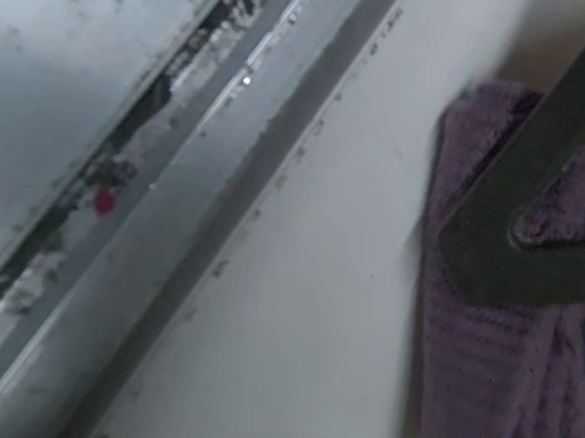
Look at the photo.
Q1. Is the spot at x=229, y=419 nearer than 6 centimetres to the camera or not? Return a boolean.
A1. False

Q2. For this image, determine the depth of the spot at x=210, y=433.
A2. 11.6 centimetres.

Q3. If I'm looking through this camera, how far away is the spot at x=431, y=39?
A3. 11.7 centimetres.

Q4. From the camera's point of view, which is nearer: the spot at x=396, y=382 or the spot at x=69, y=432?
A4. The spot at x=69, y=432.

Q5. The spot at x=521, y=267 and the spot at x=328, y=381: which of them is farther from the lens?
A5. The spot at x=328, y=381.

